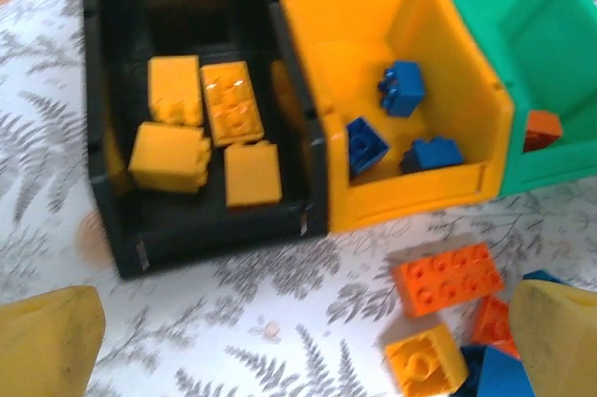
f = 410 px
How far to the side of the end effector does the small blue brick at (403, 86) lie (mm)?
75 millimeters right
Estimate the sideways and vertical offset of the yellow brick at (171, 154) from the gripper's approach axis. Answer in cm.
7.9 centimeters left, 3.8 centimeters down
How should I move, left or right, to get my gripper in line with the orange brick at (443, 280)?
right
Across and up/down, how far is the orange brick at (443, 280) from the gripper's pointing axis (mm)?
88 millimeters right, 111 millimeters down
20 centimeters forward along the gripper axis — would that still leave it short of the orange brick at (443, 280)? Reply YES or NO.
NO
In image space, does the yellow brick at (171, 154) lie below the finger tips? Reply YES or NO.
NO
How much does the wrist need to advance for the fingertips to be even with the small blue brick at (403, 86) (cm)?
22.3 centimeters
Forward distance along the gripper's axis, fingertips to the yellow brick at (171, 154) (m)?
0.155 meters
